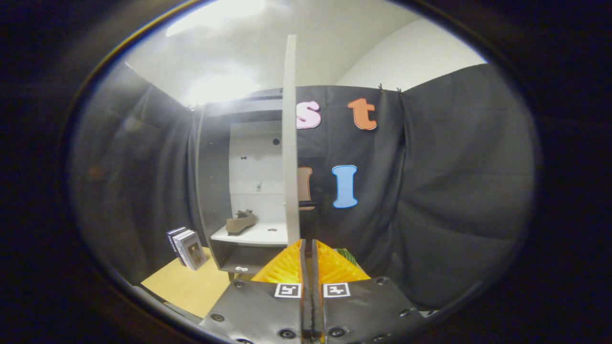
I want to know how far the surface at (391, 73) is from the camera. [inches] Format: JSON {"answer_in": 38.5}
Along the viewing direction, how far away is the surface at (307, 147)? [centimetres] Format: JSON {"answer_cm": 96.4}
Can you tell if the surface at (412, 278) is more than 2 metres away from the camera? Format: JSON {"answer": false}
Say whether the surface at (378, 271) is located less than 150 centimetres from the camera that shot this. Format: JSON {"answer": true}
